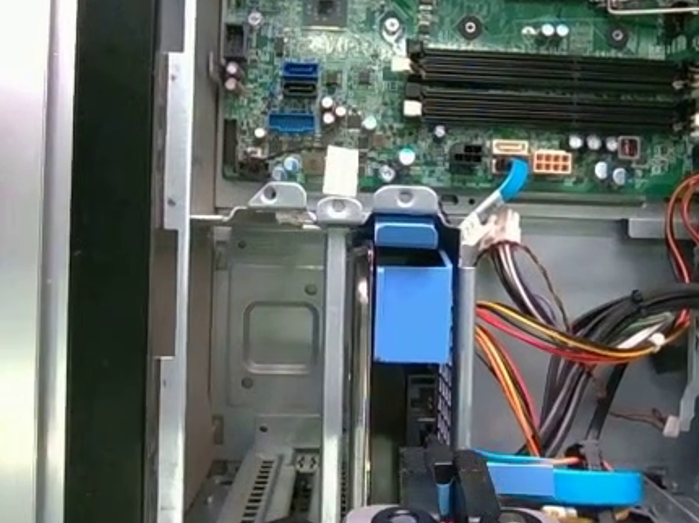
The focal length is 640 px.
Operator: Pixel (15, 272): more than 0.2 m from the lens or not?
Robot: Yes
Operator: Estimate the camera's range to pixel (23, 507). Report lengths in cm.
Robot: Close to 34.2 cm.
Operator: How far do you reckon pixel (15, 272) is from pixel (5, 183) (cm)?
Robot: Around 4.6 cm.
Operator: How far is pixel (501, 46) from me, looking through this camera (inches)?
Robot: Around 12.5 in.
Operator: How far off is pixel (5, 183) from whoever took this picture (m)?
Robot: About 0.335 m.
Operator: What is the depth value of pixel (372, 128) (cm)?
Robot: 31.3 cm.
